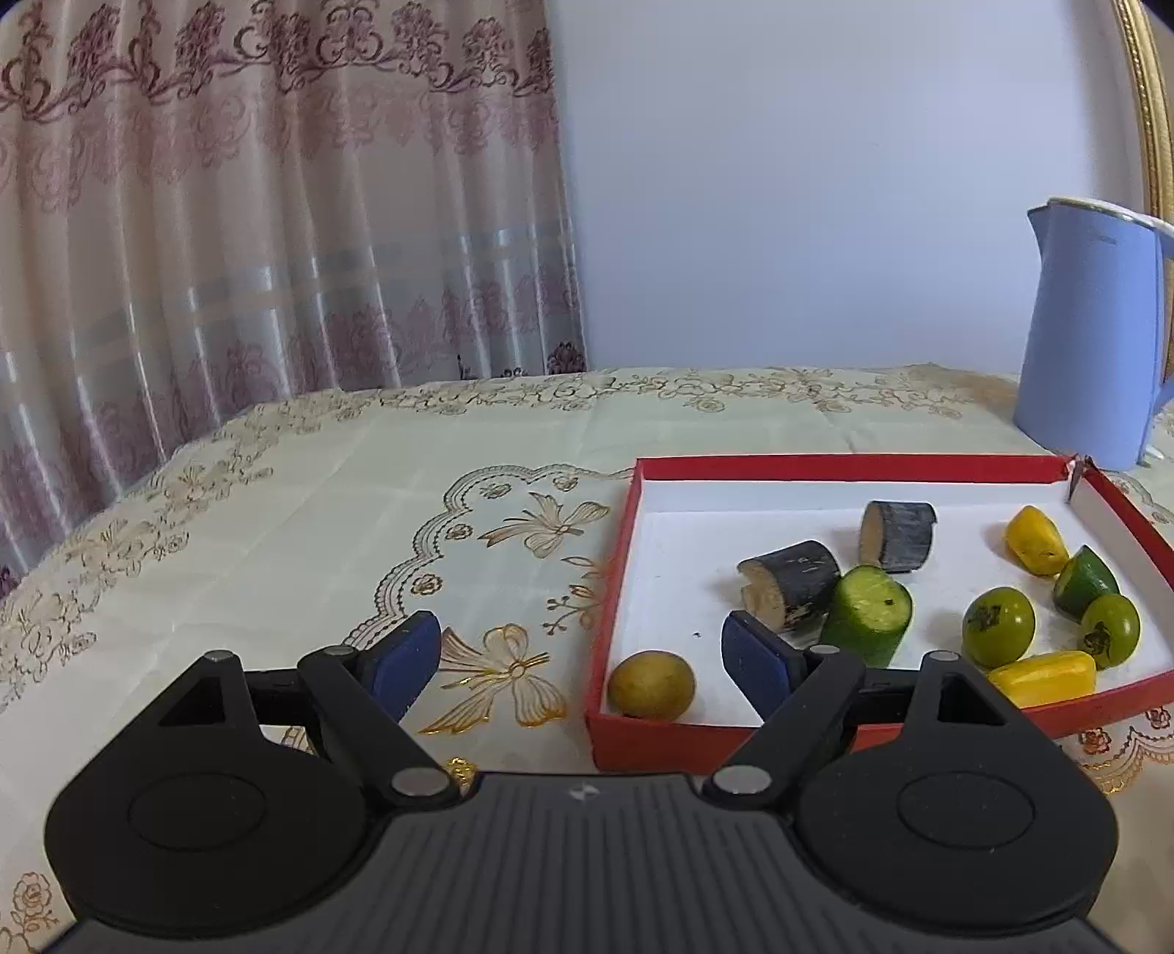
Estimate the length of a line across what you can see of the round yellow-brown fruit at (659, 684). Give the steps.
Actual span ≈ 3.1 cm
Opposite edges: (609, 680), (695, 688)
Span in pixels = √((695 − 609)² + (688 − 680)²) = 86 px
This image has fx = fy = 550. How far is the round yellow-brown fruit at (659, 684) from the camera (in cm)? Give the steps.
Distance from the camera = focal length × actual span ÷ span in pixels = 550 × 3.1 ÷ 86 = 19.8 cm
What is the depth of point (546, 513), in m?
0.345
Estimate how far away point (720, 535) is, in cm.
30.2
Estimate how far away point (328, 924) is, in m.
0.036
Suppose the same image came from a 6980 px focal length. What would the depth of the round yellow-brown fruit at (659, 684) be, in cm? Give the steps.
Distance from the camera = focal length × actual span ÷ span in pixels = 6980 × 3.1 ÷ 86 = 251.6 cm
